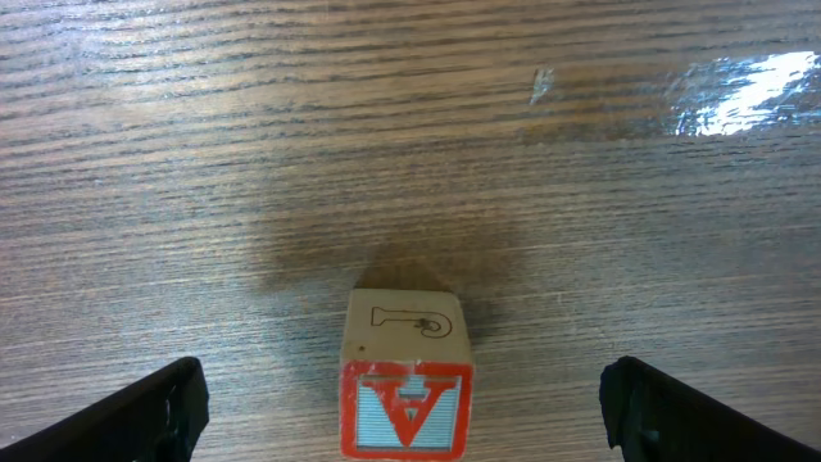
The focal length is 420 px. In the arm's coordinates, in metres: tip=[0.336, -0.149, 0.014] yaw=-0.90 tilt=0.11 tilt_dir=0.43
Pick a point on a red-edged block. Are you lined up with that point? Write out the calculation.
Red-edged block: pixel (380, 376)
Where the gripper would land: (408, 379)
Offset right in the image ≈ -0.006 m
Offset up in the image ≈ 0.005 m
Image right, in the arm's axes = (cos(yaw), sin(yaw)) = (cos(-0.90), sin(-0.90)) = (0.622, -0.783)
Image up, in the arm's axes = (-sin(yaw), cos(yaw)) = (0.783, 0.622)
Move = offset right * image right + offset up * image up = -0.006 * (0.622, -0.783) + 0.005 * (0.783, 0.622) = (0.000, 0.008) m
Goal = tip + move = (0.336, -0.149) + (0.000, 0.008) = (0.336, -0.141) m
Length of the move = sqrt(0.000^2 + 0.008^2) = 0.008 m
Lined up (within 0.02 m)? 0.008 < 0.02, so yes
